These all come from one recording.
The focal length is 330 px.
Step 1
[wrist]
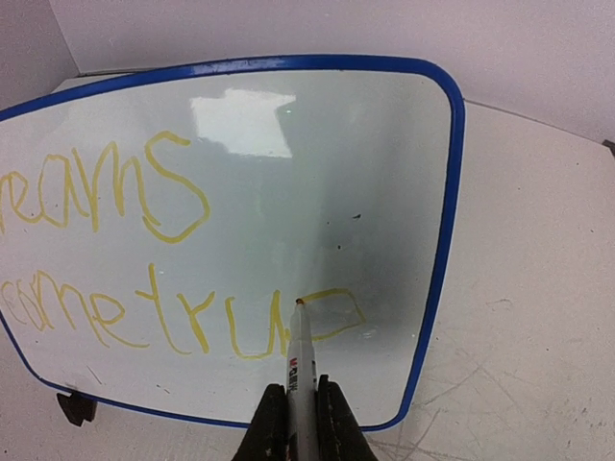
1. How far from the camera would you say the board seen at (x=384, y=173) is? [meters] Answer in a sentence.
Along the camera's viewing axis, the board seen at (x=384, y=173) is 0.126 m out.
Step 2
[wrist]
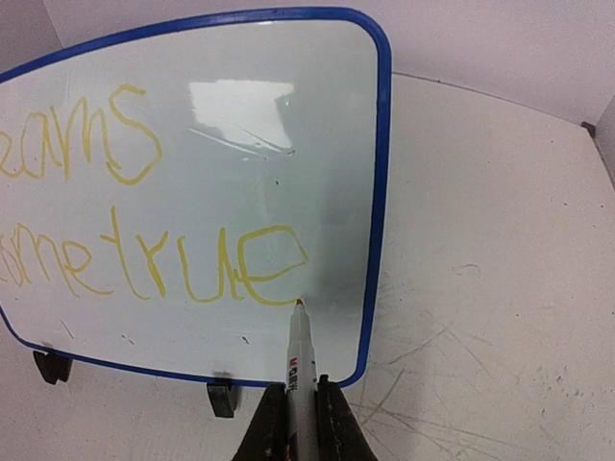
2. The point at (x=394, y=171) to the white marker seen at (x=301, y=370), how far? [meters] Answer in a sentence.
The point at (x=394, y=171) and the white marker seen at (x=301, y=370) are 0.274 m apart.
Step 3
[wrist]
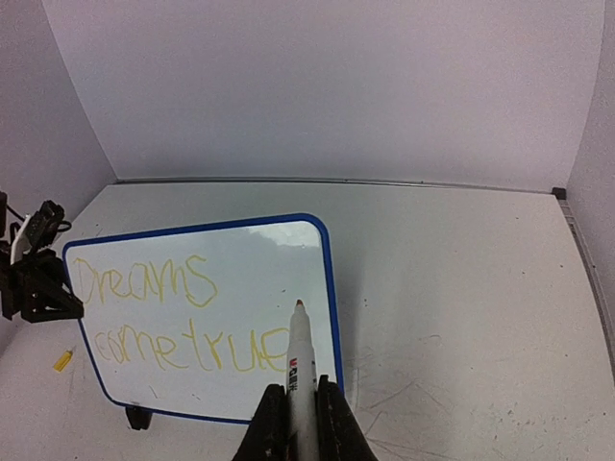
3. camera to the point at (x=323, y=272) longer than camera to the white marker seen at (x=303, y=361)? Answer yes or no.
yes
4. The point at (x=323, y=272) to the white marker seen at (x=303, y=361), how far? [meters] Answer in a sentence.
The actual distance between the point at (x=323, y=272) and the white marker seen at (x=303, y=361) is close to 0.169 m.
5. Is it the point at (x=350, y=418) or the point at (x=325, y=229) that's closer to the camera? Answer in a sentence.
Of the point at (x=350, y=418) and the point at (x=325, y=229), nearest the camera position is the point at (x=350, y=418).
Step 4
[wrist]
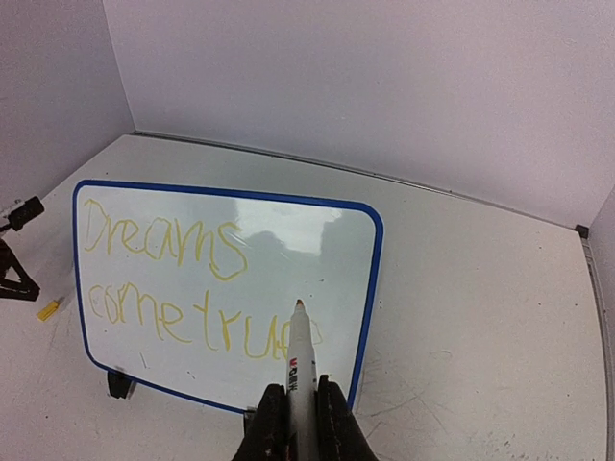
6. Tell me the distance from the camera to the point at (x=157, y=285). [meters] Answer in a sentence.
In this image, the depth of the point at (x=157, y=285) is roughly 0.285 m.
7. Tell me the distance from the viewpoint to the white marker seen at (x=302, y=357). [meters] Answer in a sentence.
The z-distance from the camera to the white marker seen at (x=302, y=357) is 0.107 m.
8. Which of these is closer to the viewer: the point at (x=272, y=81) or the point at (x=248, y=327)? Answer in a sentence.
For the point at (x=272, y=81) versus the point at (x=248, y=327), closer to the camera is the point at (x=248, y=327).
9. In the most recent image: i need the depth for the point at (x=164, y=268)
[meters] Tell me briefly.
The point at (x=164, y=268) is at a depth of 0.281 m.
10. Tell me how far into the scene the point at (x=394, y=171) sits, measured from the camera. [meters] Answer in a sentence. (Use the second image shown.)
The distance from the camera to the point at (x=394, y=171) is 0.332 m.
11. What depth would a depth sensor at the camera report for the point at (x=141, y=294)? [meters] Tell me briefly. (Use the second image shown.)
The point at (x=141, y=294) sits 0.179 m from the camera.
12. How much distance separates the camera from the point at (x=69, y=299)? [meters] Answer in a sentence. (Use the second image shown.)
Measured from the camera, the point at (x=69, y=299) is 0.185 m away.
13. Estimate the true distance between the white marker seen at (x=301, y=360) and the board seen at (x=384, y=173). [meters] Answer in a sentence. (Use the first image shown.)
The actual distance between the white marker seen at (x=301, y=360) and the board seen at (x=384, y=173) is close to 0.077 m.
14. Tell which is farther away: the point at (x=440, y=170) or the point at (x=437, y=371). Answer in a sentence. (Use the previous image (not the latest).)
From the camera's viewpoint, the farther of the point at (x=440, y=170) and the point at (x=437, y=371) is the point at (x=440, y=170).
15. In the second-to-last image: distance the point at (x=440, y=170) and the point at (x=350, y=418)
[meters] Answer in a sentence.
Taking depth into account, the point at (x=440, y=170) and the point at (x=350, y=418) are 0.599 m apart.
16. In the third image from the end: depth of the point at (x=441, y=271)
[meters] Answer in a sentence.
Judging by eye, the point at (x=441, y=271) is 0.267 m from the camera.
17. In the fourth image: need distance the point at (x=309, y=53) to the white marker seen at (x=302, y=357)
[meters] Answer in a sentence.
A straight line from the point at (x=309, y=53) to the white marker seen at (x=302, y=357) would be 0.549 m long.
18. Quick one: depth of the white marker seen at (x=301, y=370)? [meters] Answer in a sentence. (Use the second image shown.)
The depth at the white marker seen at (x=301, y=370) is 0.101 m.
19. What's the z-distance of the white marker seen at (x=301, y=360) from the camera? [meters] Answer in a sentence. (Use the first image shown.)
The estimated depth of the white marker seen at (x=301, y=360) from the camera is 0.106 m.
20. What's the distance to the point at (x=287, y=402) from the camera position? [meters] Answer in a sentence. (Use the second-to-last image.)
Along the camera's viewing axis, the point at (x=287, y=402) is 0.084 m out.
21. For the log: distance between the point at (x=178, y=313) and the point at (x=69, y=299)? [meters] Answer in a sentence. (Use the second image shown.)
The estimated distance from the point at (x=69, y=299) to the point at (x=178, y=313) is 0.086 m.
